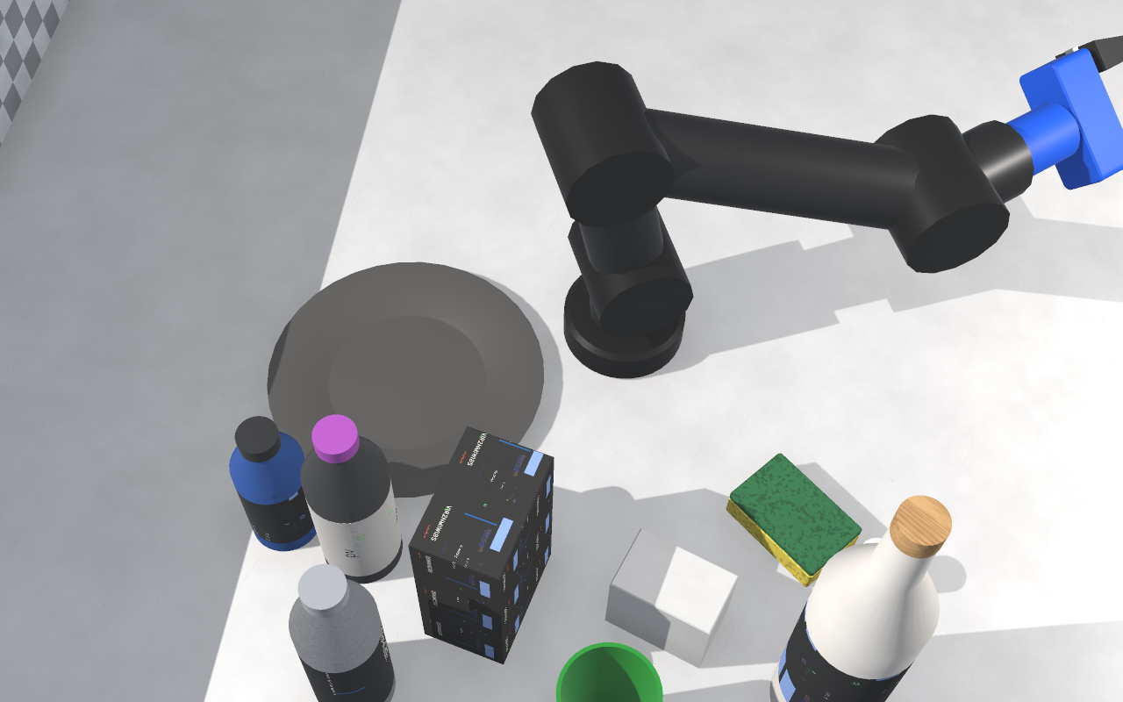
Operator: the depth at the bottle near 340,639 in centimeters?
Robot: 83.9 cm.
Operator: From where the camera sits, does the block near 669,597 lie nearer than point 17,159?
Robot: Yes.
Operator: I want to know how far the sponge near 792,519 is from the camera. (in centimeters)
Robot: 102.1 cm.
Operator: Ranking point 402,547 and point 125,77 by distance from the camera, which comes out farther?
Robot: Point 125,77.
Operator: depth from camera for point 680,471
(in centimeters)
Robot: 107.3 cm.
